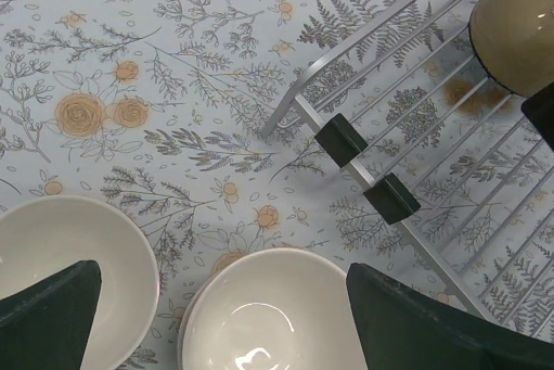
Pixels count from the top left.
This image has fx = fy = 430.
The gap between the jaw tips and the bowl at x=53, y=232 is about 18.5 centimeters.
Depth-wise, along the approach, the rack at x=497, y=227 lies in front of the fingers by 16.0 centimeters.
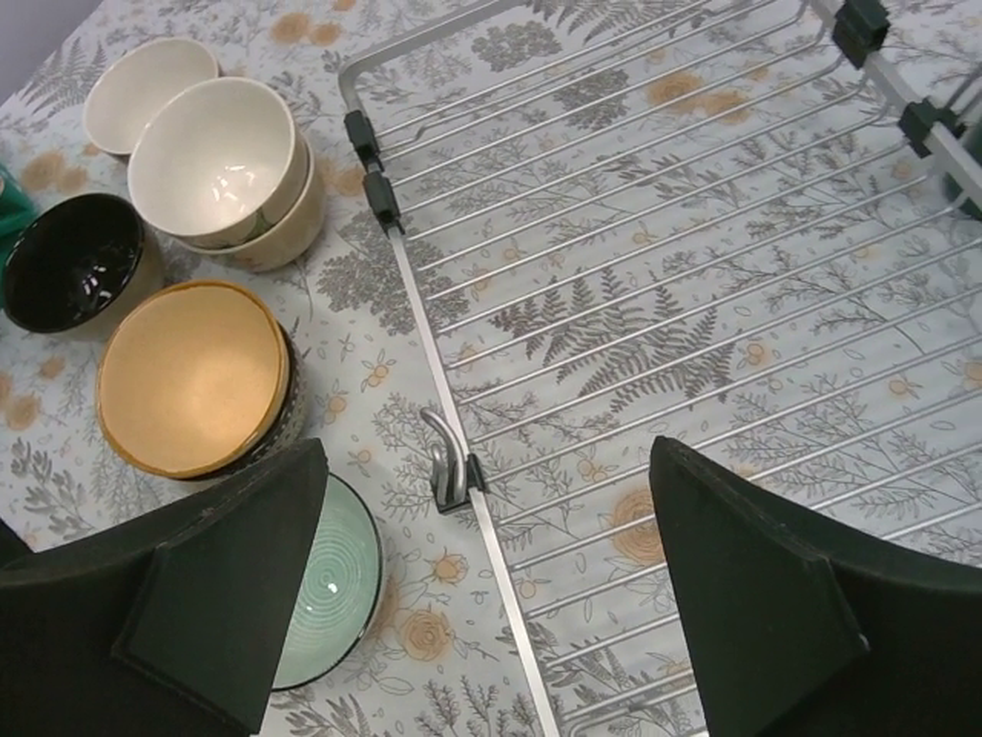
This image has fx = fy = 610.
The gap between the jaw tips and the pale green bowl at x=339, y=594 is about 23.7 centimeters.
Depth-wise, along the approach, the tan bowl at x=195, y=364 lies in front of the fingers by 16.7 centimeters.
